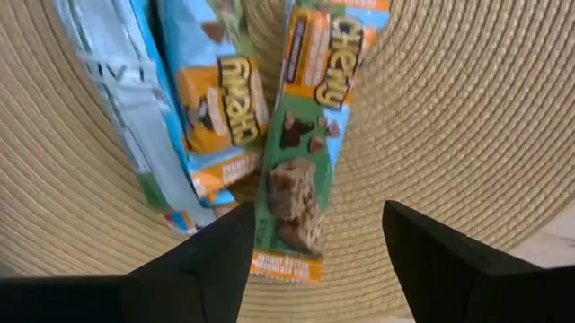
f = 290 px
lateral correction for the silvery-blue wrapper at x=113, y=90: Left
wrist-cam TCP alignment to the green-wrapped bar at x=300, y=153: Left 6 millimetres and up 17 millimetres
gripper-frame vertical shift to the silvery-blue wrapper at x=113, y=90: Up 44 millimetres
